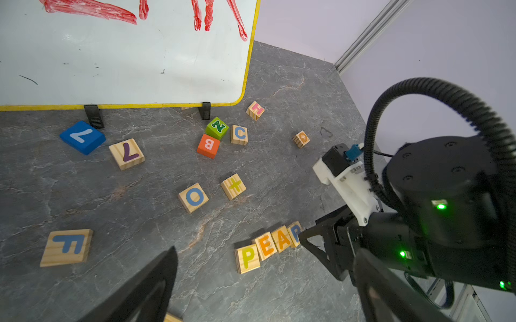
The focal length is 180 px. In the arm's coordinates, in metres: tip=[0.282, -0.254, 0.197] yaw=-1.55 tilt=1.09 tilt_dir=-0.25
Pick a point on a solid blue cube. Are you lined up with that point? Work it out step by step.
Solid blue cube: pixel (81, 136)
Where the gripper would land if it went straight down: (193, 272)
Gap right in the picture ≈ -0.165 m
Gap up in the picture ≈ 0.134 m
Picture right, in the arm's axes = (cos(yaw), sin(yaw)) = (cos(-1.55), sin(-1.55)) = (0.021, -1.000)
Picture up, in the arm's axes = (-sin(yaw), cos(yaw)) = (1.000, 0.021)
Move = gap right · picture right + gap up · picture up = -0.165 · (0.021, -1.000) + 0.134 · (1.000, 0.021) = (0.131, 0.168) m
New position = tip + move = (0.282, -0.254) + (0.131, 0.168) = (0.413, -0.086) m
Length of the move = √(0.131² + 0.168²) = 0.213 m
Lined up (within 0.02 m)? 0.213 ≥ 0.02, so no
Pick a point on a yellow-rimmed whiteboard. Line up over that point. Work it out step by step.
Yellow-rimmed whiteboard: pixel (113, 54)
Where the gripper would land if it went straight down: (193, 272)
Gap right in the picture ≈ -0.152 m
Gap up in the picture ≈ 0.214 m
Picture right, in the arm's axes = (cos(yaw), sin(yaw)) = (cos(-1.55), sin(-1.55)) = (0.021, -1.000)
Picture up, in the arm's axes = (-sin(yaw), cos(yaw)) = (1.000, 0.021)
Move = gap right · picture right + gap up · picture up = -0.152 · (0.021, -1.000) + 0.214 · (1.000, 0.021) = (0.211, 0.156) m
New position = tip + move = (0.282, -0.254) + (0.211, 0.156) = (0.493, -0.098) m
Length of the move = √(0.211² + 0.156²) = 0.262 m
Lined up before moving (within 0.02 m)? 0.262 ≥ 0.02, so no
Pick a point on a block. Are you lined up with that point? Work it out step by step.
Block: pixel (67, 249)
Where the gripper would land if it went straight down: (193, 272)
Gap right in the picture ≈ -0.131 m
Gap up in the picture ≈ 0.017 m
Picture right, in the arm's axes = (cos(yaw), sin(yaw)) = (cos(-1.55), sin(-1.55)) = (0.021, -1.000)
Picture up, in the arm's axes = (-sin(yaw), cos(yaw)) = (1.000, 0.021)
Move = gap right · picture right + gap up · picture up = -0.131 · (0.021, -1.000) + 0.017 · (1.000, 0.021) = (0.014, 0.131) m
New position = tip + move = (0.282, -0.254) + (0.014, 0.131) = (0.296, -0.123) m
Length of the move = √(0.014² + 0.131²) = 0.132 m
Lined up (within 0.02 m)? 0.132 ≥ 0.02, so no
